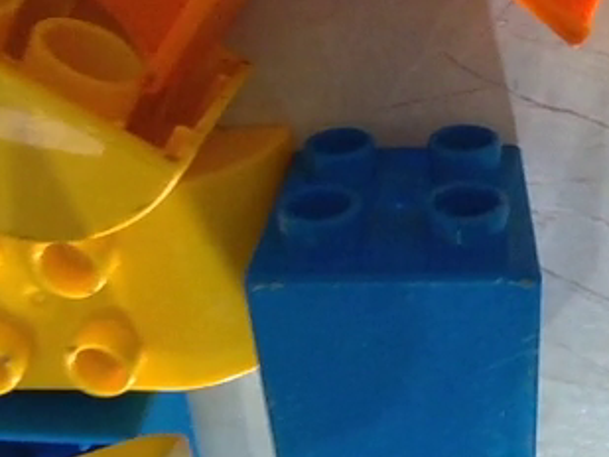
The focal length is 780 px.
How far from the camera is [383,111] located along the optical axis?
0.341 feet

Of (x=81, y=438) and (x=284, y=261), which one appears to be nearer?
(x=284, y=261)

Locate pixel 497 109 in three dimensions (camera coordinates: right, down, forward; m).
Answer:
(0.026, -0.016, 0.101)

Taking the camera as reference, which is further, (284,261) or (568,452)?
(568,452)

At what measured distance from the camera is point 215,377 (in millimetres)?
111

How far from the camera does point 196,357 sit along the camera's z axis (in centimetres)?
10.9

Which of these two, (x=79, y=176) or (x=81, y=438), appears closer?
(x=79, y=176)

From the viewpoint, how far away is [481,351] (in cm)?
8.3

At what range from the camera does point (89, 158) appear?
7.9 cm

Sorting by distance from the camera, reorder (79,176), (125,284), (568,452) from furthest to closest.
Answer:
(568,452) > (125,284) > (79,176)

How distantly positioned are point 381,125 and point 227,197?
23 mm

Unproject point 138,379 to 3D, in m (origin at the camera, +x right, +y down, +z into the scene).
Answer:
(-0.022, 0.020, 0.110)

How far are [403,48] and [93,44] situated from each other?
38mm

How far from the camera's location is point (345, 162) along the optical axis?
0.098 m

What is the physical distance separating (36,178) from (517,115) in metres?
0.060

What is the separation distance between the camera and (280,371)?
0.090 metres

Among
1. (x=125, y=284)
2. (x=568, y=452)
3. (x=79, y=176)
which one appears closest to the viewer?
(x=79, y=176)

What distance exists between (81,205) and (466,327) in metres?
0.042

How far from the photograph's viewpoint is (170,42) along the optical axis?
82mm

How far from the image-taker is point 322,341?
0.087m

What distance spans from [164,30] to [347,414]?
48mm

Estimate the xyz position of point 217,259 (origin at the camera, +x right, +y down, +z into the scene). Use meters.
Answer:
(-0.011, 0.004, 0.102)

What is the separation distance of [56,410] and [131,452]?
1.26 inches
